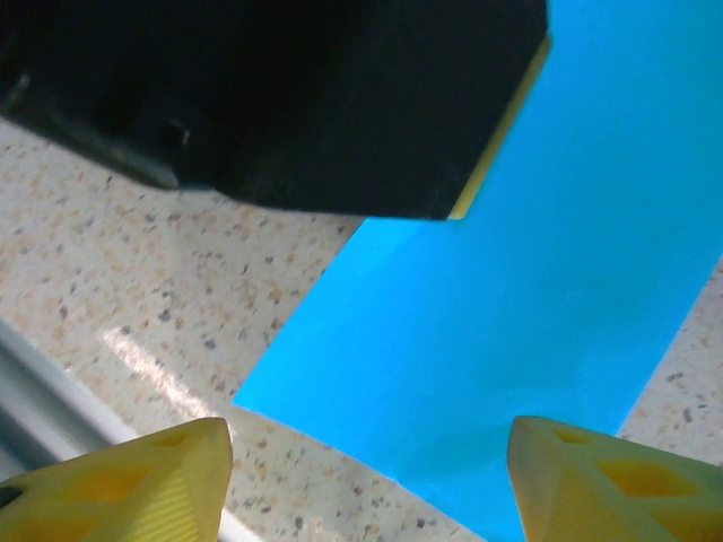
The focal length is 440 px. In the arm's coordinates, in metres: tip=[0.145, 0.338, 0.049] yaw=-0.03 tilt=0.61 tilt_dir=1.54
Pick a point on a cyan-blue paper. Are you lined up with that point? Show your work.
Cyan-blue paper: pixel (543, 305)
Spot straight below the gripper: (369, 412)
Error right in the picture ~ 0.053 m
Error up in the picture ~ 0.032 m
Picture right, in the arm's axes = (cos(yaw), sin(yaw)) = (cos(-0.03), sin(-0.03)) = (1.000, -0.030)
Picture up, in the arm's axes = (-sin(yaw), cos(yaw)) = (0.030, 1.000)
Move = error right * picture right + error up * picture up = 0.053 * (1.000, -0.030) + 0.032 * (0.030, 1.000) = (0.054, 0.030) m
Goal = tip + move = (0.145, 0.338) + (0.054, 0.030) = (0.199, 0.368) m
Distance to move = sqrt(0.054**2 + 0.030**2) = 0.062 m
Lined up (within 0.02 m)? 0.062 >= 0.02, so no
